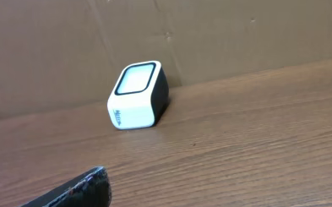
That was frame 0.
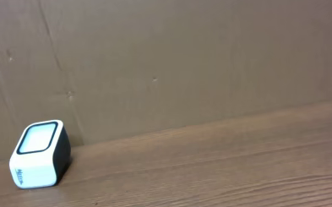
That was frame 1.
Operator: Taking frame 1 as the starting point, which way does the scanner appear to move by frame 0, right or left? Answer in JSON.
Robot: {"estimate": "right"}
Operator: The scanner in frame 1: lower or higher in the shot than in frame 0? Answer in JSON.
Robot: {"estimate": "lower"}
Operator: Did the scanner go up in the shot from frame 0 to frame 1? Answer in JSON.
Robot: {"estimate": "no"}
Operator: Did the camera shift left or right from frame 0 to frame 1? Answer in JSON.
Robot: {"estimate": "right"}
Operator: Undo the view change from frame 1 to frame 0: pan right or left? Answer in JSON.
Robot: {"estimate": "right"}
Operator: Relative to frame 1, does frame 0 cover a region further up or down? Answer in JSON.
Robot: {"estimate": "down"}
